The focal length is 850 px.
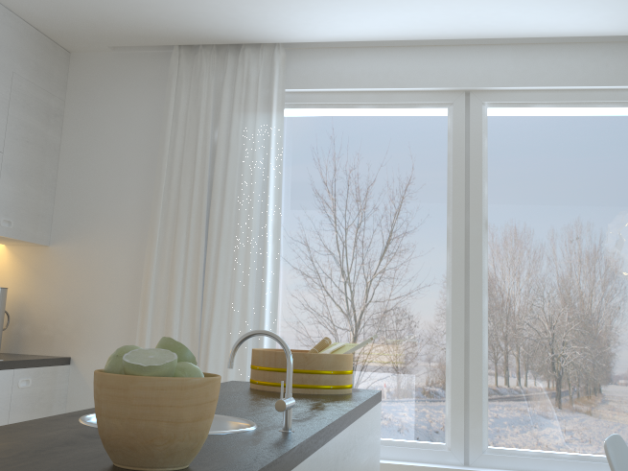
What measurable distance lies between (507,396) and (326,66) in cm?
196

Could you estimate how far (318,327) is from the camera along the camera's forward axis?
460cm

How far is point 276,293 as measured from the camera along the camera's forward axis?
454 centimetres

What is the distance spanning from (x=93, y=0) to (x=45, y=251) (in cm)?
152

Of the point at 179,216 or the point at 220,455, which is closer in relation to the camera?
the point at 220,455

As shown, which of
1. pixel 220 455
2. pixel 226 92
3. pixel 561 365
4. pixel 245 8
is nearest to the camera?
pixel 220 455

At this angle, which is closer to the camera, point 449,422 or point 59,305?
point 449,422

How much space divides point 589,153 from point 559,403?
1273mm

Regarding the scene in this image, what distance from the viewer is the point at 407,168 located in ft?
15.1

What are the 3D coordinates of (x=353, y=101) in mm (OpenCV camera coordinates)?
(219, -742, 4663)

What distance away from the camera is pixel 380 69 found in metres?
4.60

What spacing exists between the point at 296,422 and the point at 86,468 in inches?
33.3

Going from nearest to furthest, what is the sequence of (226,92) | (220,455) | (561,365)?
(220,455)
(561,365)
(226,92)

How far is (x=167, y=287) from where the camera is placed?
4.60m

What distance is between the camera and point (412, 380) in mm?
4482

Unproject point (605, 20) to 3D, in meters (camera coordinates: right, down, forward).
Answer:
(1.42, -1.05, 4.10)

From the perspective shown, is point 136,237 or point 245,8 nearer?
point 245,8

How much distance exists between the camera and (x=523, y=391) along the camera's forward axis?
4.38 meters

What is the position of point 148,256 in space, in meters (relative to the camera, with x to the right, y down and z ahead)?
(-0.90, 0.11, 4.63)

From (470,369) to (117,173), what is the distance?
219 centimetres

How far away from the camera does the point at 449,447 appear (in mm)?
4402

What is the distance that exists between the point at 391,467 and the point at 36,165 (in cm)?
245

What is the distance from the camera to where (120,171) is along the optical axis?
4.79 m
